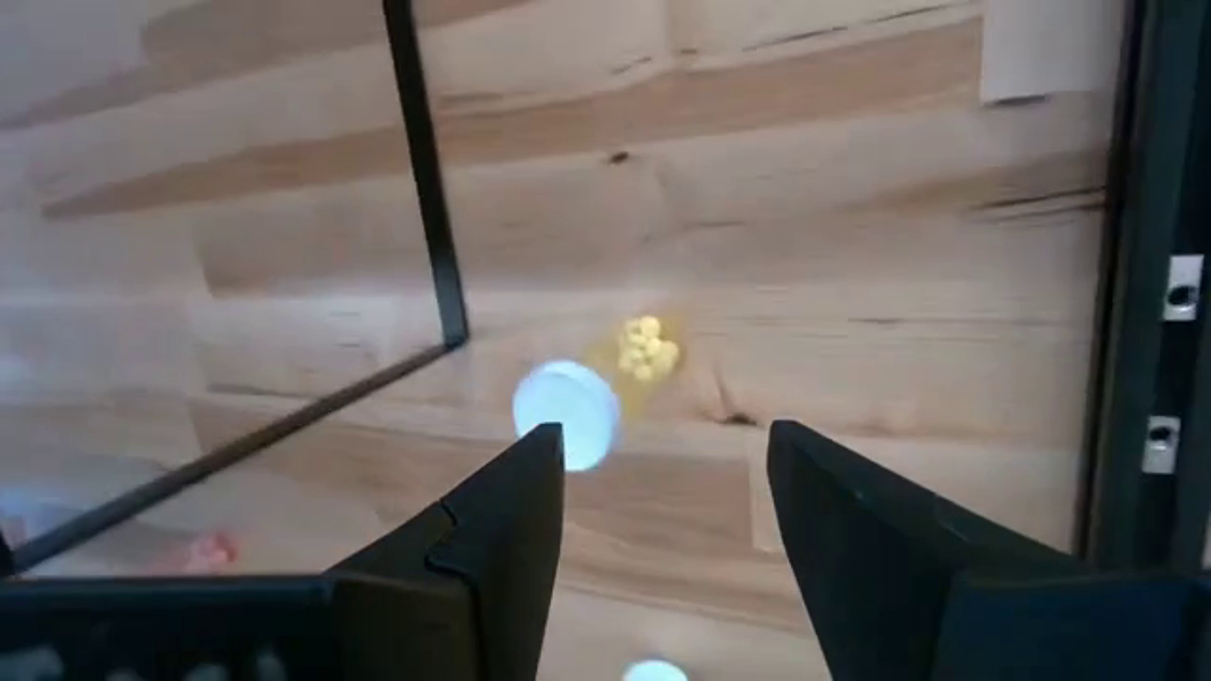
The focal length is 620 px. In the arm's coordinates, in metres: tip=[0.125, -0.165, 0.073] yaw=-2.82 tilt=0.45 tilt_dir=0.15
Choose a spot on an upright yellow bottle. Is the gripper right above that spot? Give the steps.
Upright yellow bottle: at (602, 386)
Going straight down, the gripper lands at: (778, 330)
Error right in the picture ≈ -0.028 m
Error up in the picture ≈ -0.002 m
Picture right, in the arm's axes = (cos(yaw), sin(yaw)) = (cos(-2.82), sin(-2.82)) = (-0.949, -0.316)
Picture up, in the arm's axes = (-sin(yaw), cos(yaw)) = (0.316, -0.949)
Move = error right * picture right + error up * picture up = -0.028 * (-0.949, -0.316) + (-0.002) * (0.316, -0.949) = (0.026, 0.011) m
Target = tip + move = (0.125, -0.165) + (0.026, 0.011) = (0.151, -0.154) m
Distance to move = sqrt(0.026^2 + 0.011^2) = 0.028 m
Lined up (within 0.02 m)? 0.028 >= 0.02, so no
